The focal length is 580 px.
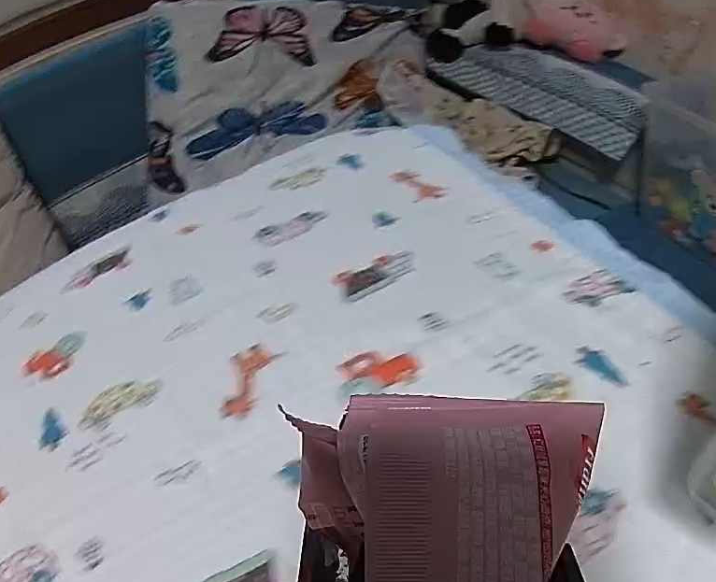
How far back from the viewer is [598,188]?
101.2 cm

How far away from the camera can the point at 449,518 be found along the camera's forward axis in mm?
94

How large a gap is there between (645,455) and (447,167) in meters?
0.299

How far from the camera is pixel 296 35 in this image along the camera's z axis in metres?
1.061

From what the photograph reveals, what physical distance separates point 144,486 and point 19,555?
8.0 cm

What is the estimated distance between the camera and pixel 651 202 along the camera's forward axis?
0.889m

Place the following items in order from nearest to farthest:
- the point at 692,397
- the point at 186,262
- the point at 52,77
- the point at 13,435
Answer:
the point at 692,397 < the point at 13,435 < the point at 186,262 < the point at 52,77

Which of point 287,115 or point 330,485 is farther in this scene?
point 287,115

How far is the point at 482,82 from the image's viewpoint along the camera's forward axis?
1.175m

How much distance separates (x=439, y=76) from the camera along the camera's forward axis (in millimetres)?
1241

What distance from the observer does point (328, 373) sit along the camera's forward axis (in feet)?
0.993

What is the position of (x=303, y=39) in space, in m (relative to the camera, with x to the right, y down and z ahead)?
(-0.123, -0.502, 1.067)

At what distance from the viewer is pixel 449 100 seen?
3.658ft

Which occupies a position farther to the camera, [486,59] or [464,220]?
[486,59]

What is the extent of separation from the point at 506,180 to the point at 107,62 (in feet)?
2.884

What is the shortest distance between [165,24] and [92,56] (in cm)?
14.9

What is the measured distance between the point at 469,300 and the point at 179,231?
0.767 ft

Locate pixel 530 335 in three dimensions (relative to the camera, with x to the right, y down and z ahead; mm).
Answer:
(96, 24, 310)

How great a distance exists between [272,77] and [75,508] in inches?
37.21

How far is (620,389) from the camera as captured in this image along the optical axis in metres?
0.276

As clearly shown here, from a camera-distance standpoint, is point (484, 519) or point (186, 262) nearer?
point (484, 519)

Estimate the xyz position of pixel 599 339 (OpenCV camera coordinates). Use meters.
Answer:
(0.135, 0.024, 0.304)

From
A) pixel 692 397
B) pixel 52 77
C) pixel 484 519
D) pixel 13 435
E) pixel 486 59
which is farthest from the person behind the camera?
pixel 486 59
